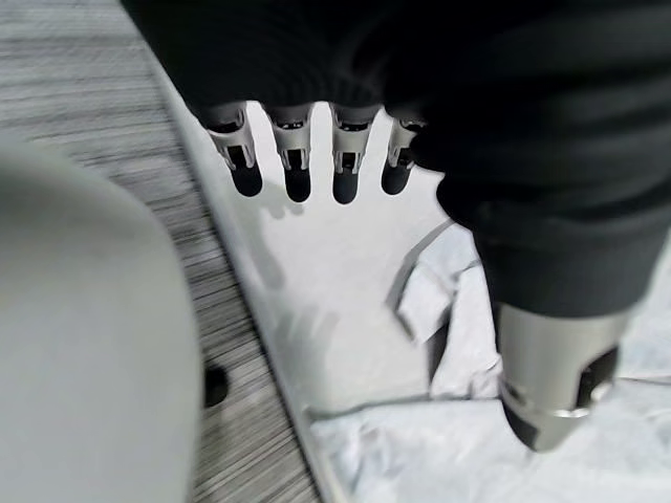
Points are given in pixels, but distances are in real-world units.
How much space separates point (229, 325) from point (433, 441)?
0.475m

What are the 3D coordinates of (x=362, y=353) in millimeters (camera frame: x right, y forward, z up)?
(18, 297, -75)

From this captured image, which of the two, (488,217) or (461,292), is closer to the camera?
(488,217)

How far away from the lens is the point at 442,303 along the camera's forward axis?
11.25 inches

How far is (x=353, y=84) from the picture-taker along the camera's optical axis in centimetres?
6.8

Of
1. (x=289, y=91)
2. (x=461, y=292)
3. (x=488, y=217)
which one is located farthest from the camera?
(x=461, y=292)

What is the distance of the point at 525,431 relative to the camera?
0.282 feet

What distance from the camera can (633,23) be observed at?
3.7 cm

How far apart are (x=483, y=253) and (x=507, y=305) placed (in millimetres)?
12

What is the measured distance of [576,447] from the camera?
0.328 metres

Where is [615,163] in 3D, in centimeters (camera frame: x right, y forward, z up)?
(3.8, 4.6, 1.5)

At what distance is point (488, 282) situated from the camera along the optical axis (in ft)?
0.245

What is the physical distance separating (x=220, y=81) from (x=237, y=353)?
638 mm

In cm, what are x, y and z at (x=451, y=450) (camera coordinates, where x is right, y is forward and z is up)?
(9.6, 29.0, -15.8)

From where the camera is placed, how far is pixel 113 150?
0.572m

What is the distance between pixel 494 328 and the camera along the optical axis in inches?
3.17

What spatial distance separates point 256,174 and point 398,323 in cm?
18.5

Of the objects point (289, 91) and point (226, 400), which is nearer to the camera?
point (289, 91)

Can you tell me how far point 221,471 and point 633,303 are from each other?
0.741 metres

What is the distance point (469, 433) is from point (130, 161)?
663 millimetres

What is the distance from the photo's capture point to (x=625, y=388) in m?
0.341

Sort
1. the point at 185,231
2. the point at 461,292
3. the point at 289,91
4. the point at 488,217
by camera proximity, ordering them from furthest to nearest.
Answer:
the point at 185,231 > the point at 461,292 > the point at 289,91 > the point at 488,217
